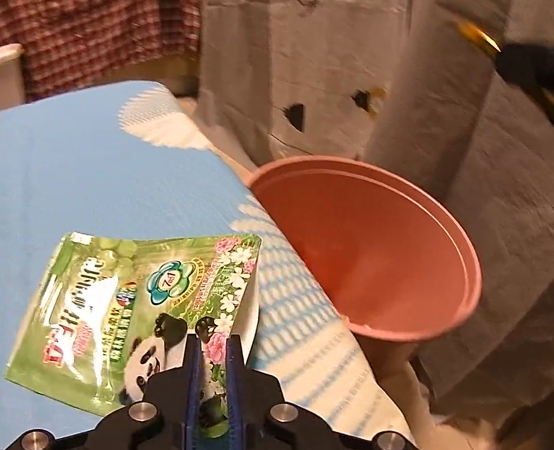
depth at the green pouch @ <124, 319> = 14.7 centimeters.
distance camera to point <140, 275> = 16.0 centimeters.
sensor-to-point <166, 351> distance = 12.3 centimeters.
point <244, 401> or point <496, 314> in front = Point <244, 401>.
point <340, 328> depth (from camera) = 17.7 centimeters.
depth to point <395, 400> = 46.4 centimeters.
point <177, 29> camera range = 104.4 centimeters.
